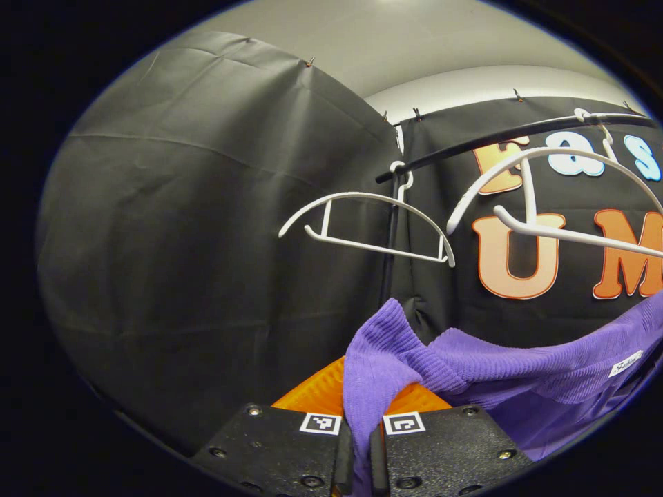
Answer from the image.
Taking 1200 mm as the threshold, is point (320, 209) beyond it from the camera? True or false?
False.
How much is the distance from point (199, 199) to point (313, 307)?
About 385 mm, straight-line.
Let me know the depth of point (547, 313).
I'd estimate 377 mm.
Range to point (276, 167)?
Depth: 495 mm.
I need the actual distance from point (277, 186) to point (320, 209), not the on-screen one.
Looks like 144 mm.
